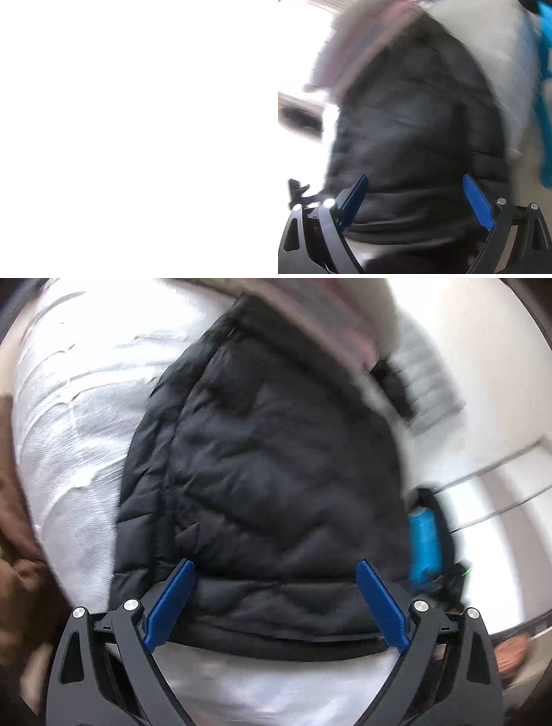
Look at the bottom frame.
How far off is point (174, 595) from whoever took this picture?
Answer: Point (174, 595) sits about 8.1 cm away.
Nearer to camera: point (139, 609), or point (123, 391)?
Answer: Point (139, 609) is closer to the camera.
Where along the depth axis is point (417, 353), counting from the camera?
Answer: Depth: 107.5 cm.
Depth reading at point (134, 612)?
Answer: 6.0 cm or so.
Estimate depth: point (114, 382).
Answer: It's about 9.9 cm away.
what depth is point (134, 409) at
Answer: Close to 11.1 cm.
